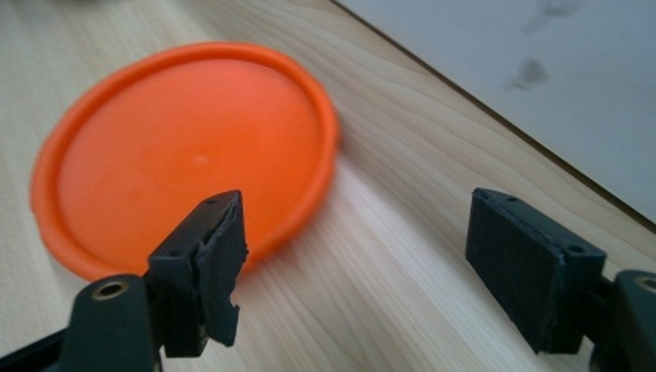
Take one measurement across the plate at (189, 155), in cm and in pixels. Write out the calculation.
Real size ~ 15.3 cm
Edge pixels: (38, 165), (335, 156)
Size in pixels = sqrt((335 - 38)**2 + (165 - 156)**2) = 297 px
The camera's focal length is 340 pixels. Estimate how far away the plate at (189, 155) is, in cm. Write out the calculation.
Distance = focal length * real size / size in pixels = 340 * 15.3 / 297 = 17.5 cm
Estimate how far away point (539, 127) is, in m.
0.169
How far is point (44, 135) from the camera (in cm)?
20.1
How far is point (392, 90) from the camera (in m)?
0.205
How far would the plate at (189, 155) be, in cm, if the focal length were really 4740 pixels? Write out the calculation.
Distance = focal length * real size / size in pixels = 4740 * 15.3 / 297 = 244.2 cm
